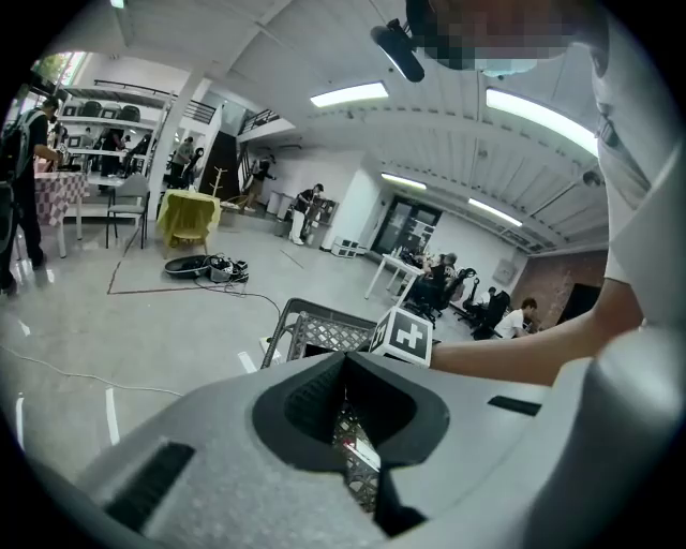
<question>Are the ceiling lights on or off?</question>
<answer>The ceiling lights are on.</answer>
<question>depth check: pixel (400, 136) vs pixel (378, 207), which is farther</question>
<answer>pixel (378, 207)</answer>
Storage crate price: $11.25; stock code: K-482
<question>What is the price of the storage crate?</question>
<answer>The storage crate costs $11.25.</answer>
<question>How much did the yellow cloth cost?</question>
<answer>The photo can't show that.</answer>
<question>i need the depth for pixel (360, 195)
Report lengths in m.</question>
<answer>4.22</answer>
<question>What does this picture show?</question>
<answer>A fisheye view past a grey gripper shows a large white room with people standing and sitting around, tables, chairs and long ceiling lights.</answer>
